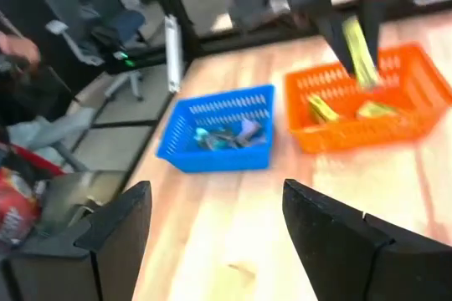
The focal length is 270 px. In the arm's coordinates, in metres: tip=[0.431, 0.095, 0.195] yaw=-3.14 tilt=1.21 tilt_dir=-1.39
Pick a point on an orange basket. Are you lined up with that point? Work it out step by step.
Orange basket: pixel (417, 91)
Where the gripper would land if lowered straight down: below the image
Gap right in the image ~ 0.182 m
Gap up in the image ~ 0.200 m
Image right, in the arm's axes = (cos(yaw), sin(yaw)) = (cos(-3.14), sin(-3.14)) = (-1.000, -0.002)
Image up, in the arm's axes = (-sin(yaw), cos(yaw)) = (0.002, -1.000)
Move = gap right * image right + gap up * image up = 0.182 * (-1.000, -0.002) + 0.200 * (0.002, -1.000) = (-0.182, -0.200) m
Target = tip + move = (0.431, 0.095) + (-0.182, -0.200) = (0.249, -0.105) m
Distance to move = sqrt((-0.182)**2 + (-0.200)**2) = 0.270 m
Lined up (within 0.02 m)? 0.270 >= 0.02, so no
